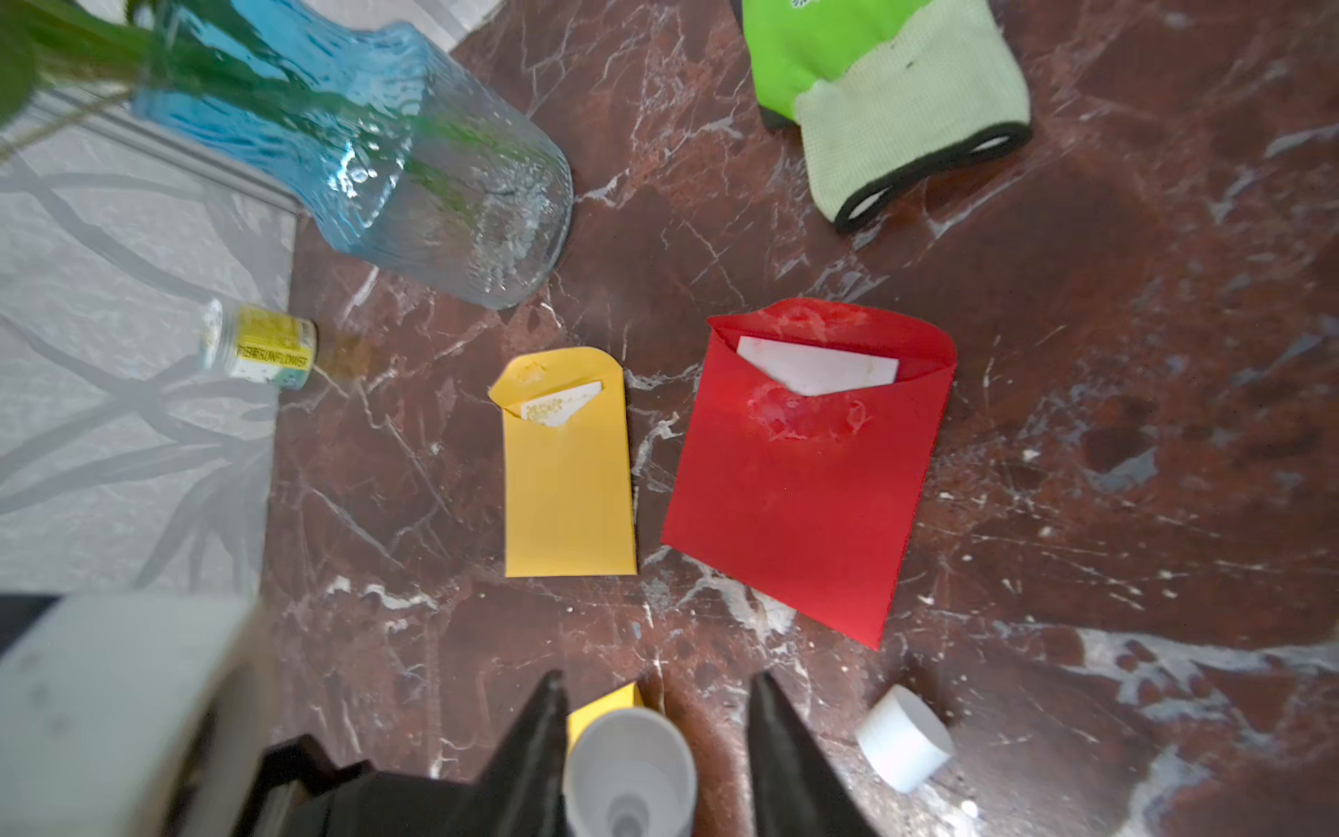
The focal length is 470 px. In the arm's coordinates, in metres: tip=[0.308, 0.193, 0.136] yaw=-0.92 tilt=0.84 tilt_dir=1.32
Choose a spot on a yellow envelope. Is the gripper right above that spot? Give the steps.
Yellow envelope: pixel (569, 480)
Where the gripper would land: (656, 690)
Error right in the image: about -0.156 m
Error up in the image: about 0.048 m
Image right, in the arm's axes = (cos(yaw), sin(yaw)) = (cos(-0.92), sin(-0.92)) = (0.606, -0.796)
Image up, in the arm's axes = (-sin(yaw), cos(yaw)) = (0.796, 0.606)
Move = error right * image right + error up * image up = -0.156 * (0.606, -0.796) + 0.048 * (0.796, 0.606) = (-0.056, 0.153) m
New position = tip + move = (0.308, 0.193) + (-0.056, 0.153) = (0.252, 0.346) m
Distance to move = sqrt((-0.056)^2 + 0.153^2) = 0.163 m
Lined up (within 0.02 m)? 0.163 >= 0.02, so no
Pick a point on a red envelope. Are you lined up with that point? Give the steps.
Red envelope: pixel (802, 475)
Where the gripper would land: (656, 690)
Error right in the image: about -0.010 m, ignoring height (the point only appears right of the landing spot because of the viewpoint)
Error up in the image: about 0.046 m
Image right, in the arm's axes = (cos(yaw), sin(yaw)) = (cos(-0.92), sin(-0.92)) = (0.606, -0.796)
Image up, in the arm's axes = (-sin(yaw), cos(yaw)) = (0.796, 0.606)
Move = error right * image right + error up * image up = -0.010 * (0.606, -0.796) + 0.046 * (0.796, 0.606) = (0.031, 0.036) m
New position = tip + move = (0.308, 0.193) + (0.031, 0.036) = (0.339, 0.229) m
Distance to move = sqrt(0.031^2 + 0.036^2) = 0.048 m
Lined up (within 0.02 m)? 0.048 >= 0.02, so no
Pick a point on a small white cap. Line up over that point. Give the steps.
Small white cap: pixel (904, 739)
Where the gripper would land: (656, 690)
Error right in the image: about 0.028 m
Error up in the image: about -0.040 m
Image right, in the arm's axes = (cos(yaw), sin(yaw)) = (cos(-0.92), sin(-0.92)) = (0.606, -0.796)
Image up, in the arm's axes = (-sin(yaw), cos(yaw)) = (0.796, 0.606)
Move = error right * image right + error up * image up = 0.028 * (0.606, -0.796) + (-0.040) * (0.796, 0.606) = (-0.015, -0.047) m
New position = tip + move = (0.308, 0.193) + (-0.015, -0.047) = (0.293, 0.146) m
Distance to move = sqrt((-0.015)^2 + (-0.047)^2) = 0.049 m
Lined up before the move (within 0.02 m)? 0.049 >= 0.02, so no
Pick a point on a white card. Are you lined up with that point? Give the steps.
White card: pixel (816, 370)
Where the gripper would land: (656, 690)
Error right in the image: about -0.001 m
Error up in the image: about 0.090 m
Image right, in the arm's axes = (cos(yaw), sin(yaw)) = (cos(-0.92), sin(-0.92)) = (0.606, -0.796)
Image up, in the arm's axes = (-sin(yaw), cos(yaw)) = (0.796, 0.606)
Move = error right * image right + error up * image up = -0.001 * (0.606, -0.796) + 0.090 * (0.796, 0.606) = (0.071, 0.055) m
New position = tip + move = (0.308, 0.193) + (0.071, 0.055) = (0.379, 0.248) m
Distance to move = sqrt(0.071^2 + 0.055^2) = 0.090 m
Lined up (within 0.02 m)? 0.090 >= 0.02, so no
